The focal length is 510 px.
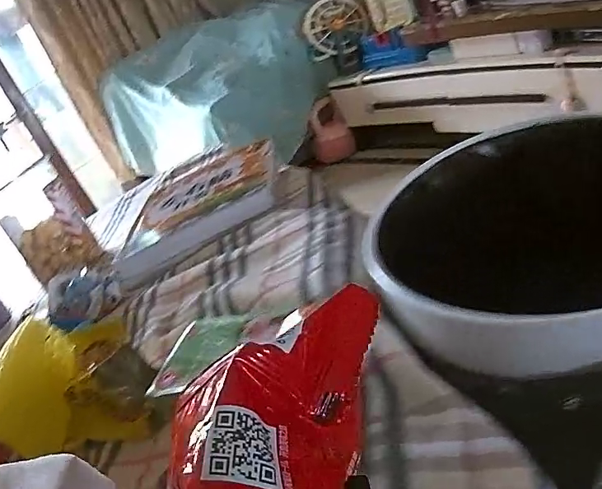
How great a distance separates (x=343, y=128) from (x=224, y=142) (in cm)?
48.6

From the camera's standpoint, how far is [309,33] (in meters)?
1.89

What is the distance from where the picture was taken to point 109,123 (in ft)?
8.02

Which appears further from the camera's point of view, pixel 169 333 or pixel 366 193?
pixel 366 193

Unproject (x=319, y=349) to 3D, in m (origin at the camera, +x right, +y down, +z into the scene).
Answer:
(0.004, 0.024, 0.116)

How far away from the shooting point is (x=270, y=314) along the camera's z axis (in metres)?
0.26

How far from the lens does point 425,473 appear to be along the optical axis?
5.95 inches

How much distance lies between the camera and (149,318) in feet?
1.14

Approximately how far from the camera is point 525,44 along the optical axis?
50.14 inches

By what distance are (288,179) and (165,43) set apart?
221.1 centimetres

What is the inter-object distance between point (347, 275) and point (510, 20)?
51.27 inches

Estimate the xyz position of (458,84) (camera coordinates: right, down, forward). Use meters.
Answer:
(0.474, -0.515, 1.475)

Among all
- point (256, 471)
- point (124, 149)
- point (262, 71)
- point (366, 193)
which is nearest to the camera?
point (256, 471)

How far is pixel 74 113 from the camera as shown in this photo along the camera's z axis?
2436mm

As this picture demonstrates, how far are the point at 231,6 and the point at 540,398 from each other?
9.486ft

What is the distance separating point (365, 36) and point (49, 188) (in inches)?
61.45

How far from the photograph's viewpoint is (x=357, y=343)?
124 mm

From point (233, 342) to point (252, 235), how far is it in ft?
0.55

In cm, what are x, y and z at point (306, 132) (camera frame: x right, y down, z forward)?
(2.1, -44.5, 197.9)

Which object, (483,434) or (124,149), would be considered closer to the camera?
(483,434)

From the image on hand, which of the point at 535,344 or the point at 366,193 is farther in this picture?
the point at 366,193

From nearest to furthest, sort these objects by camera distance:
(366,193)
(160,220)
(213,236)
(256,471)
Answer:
(256,471)
(213,236)
(160,220)
(366,193)

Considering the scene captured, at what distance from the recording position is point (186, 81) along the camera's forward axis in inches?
79.40
